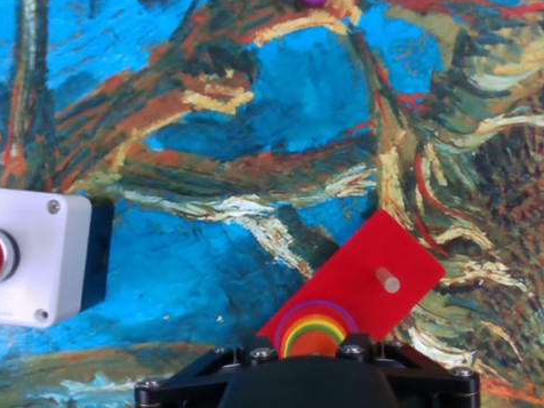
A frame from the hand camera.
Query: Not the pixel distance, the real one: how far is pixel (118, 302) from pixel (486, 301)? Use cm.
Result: A string stretched from pixel (118, 302) to pixel (486, 301) would measure 23.6 cm.
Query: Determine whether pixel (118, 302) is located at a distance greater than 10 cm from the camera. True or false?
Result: True.
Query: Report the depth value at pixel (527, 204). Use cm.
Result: The depth at pixel (527, 204) is 31.8 cm.
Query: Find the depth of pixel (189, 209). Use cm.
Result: Along the camera's viewing axis, pixel (189, 209) is 33.8 cm out.
